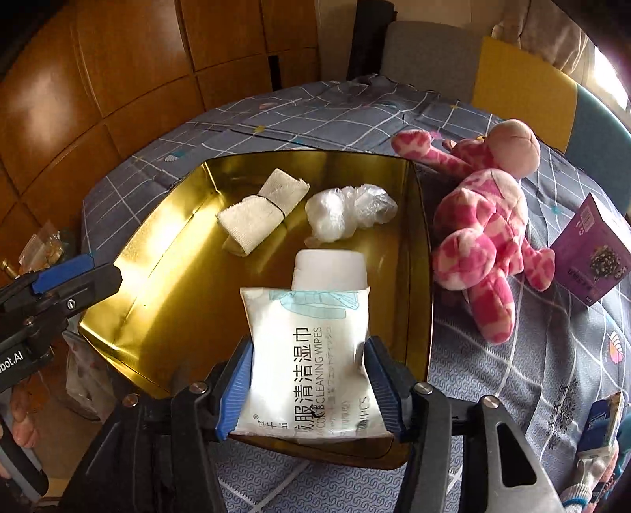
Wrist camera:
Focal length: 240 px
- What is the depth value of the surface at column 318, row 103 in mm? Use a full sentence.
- The range from the camera to the surface at column 318, row 103 is 554 mm.
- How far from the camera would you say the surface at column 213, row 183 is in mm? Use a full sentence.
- The z-distance from the camera to the surface at column 213, row 183 is 320 mm.
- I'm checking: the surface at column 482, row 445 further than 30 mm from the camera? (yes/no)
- Yes.
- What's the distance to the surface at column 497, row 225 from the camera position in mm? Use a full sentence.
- The scene depth at the surface at column 497, row 225 is 146 mm.
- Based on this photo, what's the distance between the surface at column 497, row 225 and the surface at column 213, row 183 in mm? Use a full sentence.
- Going straight from the surface at column 497, row 225 to the surface at column 213, row 183 covers 353 mm.
